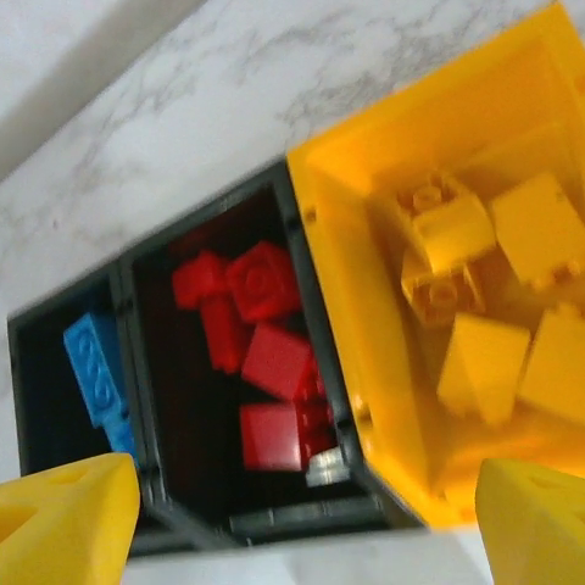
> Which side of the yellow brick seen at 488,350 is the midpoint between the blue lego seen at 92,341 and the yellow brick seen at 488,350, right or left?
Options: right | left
left
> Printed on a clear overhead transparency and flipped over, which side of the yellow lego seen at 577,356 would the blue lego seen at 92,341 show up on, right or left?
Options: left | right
right
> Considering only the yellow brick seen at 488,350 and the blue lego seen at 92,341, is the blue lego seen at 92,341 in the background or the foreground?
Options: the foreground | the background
the background
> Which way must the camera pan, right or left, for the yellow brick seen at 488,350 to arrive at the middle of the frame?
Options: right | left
right
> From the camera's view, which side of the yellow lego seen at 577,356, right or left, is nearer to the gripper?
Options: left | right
left
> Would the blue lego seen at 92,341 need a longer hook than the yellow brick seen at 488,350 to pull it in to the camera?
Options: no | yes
yes
